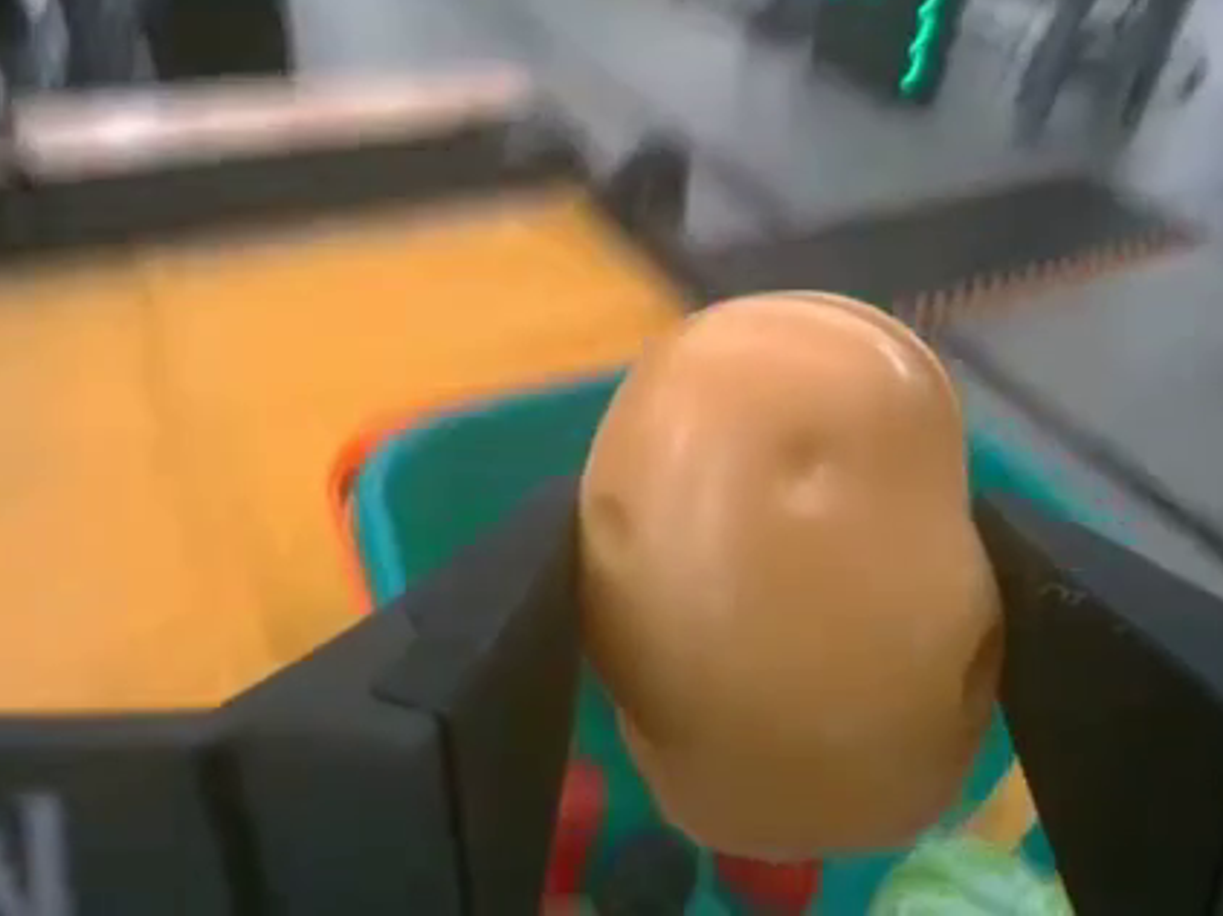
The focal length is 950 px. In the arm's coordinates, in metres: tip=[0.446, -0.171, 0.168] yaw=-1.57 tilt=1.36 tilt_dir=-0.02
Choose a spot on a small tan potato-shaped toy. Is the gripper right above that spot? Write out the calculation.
Small tan potato-shaped toy: pixel (772, 563)
Going straight down, the gripper lands at: (772, 548)
Gap right in the picture ≈ -0.003 m
Gap up in the picture ≈ -0.016 m
Picture right, in the arm's axes = (cos(yaw), sin(yaw)) = (cos(-1.57), sin(-1.57)) = (0.001, -1.000)
Picture up, in the arm's axes = (-sin(yaw), cos(yaw)) = (1.000, 0.001)
Move = gap right × picture right + gap up × picture up = -0.003 × (0.001, -1.000) + (-0.016) × (1.000, 0.001) = (-0.016, 0.003) m
Target = tip + move = (0.446, -0.171) + (-0.016, 0.003) = (0.430, -0.168) m
Length of the move = √((-0.016)² + 0.003²) = 0.016 m
Lined up (within 0.02 m)? 0.016 < 0.02, so yes
